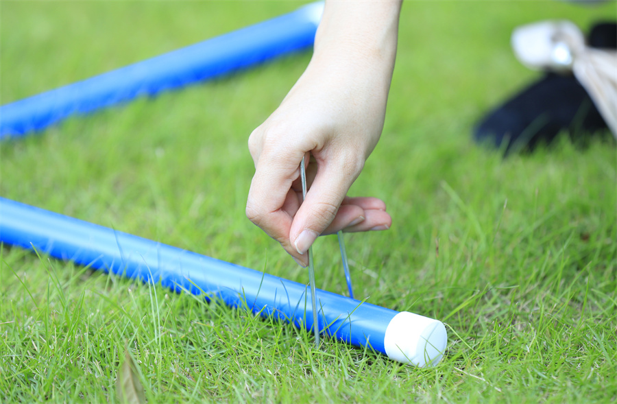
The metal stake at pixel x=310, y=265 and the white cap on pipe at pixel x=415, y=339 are 8.1 cm apart.
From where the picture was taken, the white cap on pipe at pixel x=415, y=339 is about 47.5 cm away.
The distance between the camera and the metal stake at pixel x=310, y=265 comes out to 48.5 cm.
